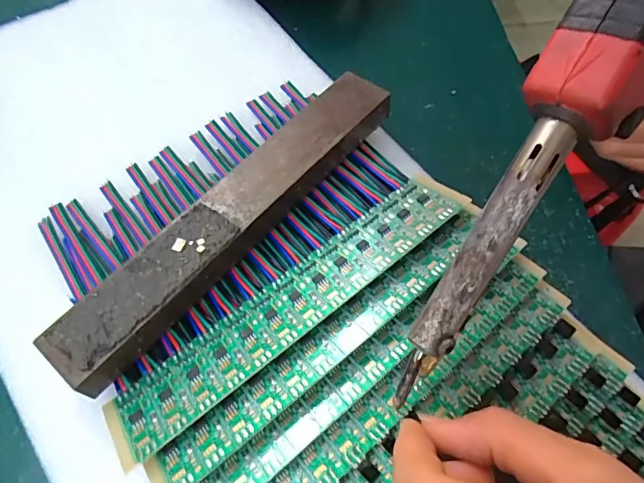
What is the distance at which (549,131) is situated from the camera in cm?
14.7

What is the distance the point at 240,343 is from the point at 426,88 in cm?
19.3

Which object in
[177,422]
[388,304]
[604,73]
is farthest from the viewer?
[388,304]

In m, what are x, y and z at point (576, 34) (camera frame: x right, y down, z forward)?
(0.077, -0.063, 0.140)

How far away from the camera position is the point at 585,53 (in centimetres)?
13.6

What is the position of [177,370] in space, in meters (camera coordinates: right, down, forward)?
(-0.056, 0.050, 0.178)

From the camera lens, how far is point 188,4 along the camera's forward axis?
0.923ft

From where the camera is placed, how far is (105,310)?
177 mm

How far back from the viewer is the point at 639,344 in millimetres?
215

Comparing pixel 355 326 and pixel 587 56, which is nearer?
pixel 587 56

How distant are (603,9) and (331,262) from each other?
126mm

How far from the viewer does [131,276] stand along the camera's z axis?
184 mm

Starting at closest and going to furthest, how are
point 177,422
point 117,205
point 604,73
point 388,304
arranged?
point 604,73
point 177,422
point 388,304
point 117,205

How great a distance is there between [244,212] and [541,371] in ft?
0.448

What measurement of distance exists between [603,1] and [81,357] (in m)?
0.207

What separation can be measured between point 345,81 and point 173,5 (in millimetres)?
128

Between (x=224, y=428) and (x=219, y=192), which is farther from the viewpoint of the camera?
(x=219, y=192)

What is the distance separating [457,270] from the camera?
5.94 inches

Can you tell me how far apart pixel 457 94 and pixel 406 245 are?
0.136 m

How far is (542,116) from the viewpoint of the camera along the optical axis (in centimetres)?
14.9

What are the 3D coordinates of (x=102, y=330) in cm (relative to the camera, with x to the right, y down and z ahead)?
(-8.2, 3.3, 17.3)

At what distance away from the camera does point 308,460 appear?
166mm

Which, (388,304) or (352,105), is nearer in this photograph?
(388,304)
